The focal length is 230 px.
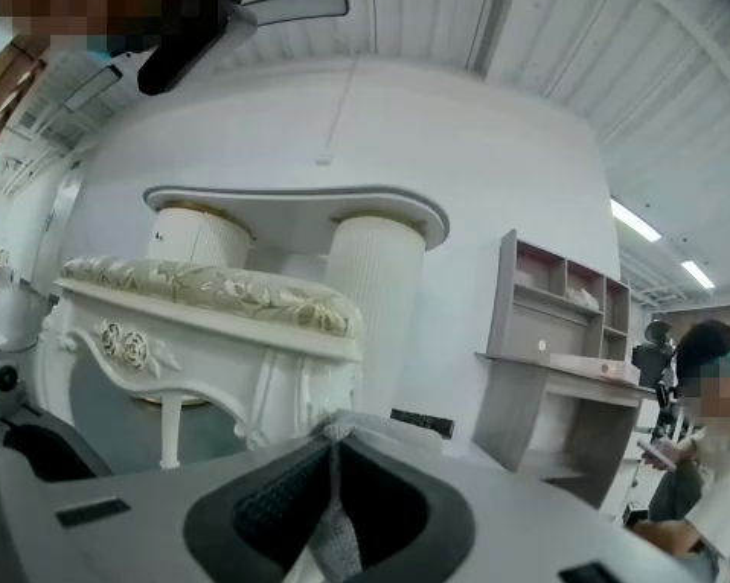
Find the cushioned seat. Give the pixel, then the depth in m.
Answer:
(211, 294), 0.119 m

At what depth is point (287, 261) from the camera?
1112mm

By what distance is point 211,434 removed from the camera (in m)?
0.523

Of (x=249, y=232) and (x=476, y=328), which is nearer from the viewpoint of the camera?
(x=249, y=232)

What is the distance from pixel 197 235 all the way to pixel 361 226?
1.872ft

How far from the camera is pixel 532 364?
706 mm

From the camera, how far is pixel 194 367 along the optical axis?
117mm

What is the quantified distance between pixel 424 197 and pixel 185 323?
0.565 meters

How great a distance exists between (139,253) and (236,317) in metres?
1.914

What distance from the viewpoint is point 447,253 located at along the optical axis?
1.155 m

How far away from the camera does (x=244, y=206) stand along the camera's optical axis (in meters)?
0.676

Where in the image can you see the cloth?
(334, 538)

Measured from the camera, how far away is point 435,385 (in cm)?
103.2

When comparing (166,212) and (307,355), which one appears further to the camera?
(166,212)

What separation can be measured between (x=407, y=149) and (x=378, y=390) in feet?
4.402

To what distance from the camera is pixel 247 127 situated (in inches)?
54.52

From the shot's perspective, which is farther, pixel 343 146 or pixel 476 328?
pixel 343 146

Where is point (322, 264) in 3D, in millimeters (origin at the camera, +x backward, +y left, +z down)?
(-1118, 207, -137)

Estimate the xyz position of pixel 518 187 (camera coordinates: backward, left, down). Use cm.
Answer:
(-124.2, -93.1, -63.7)
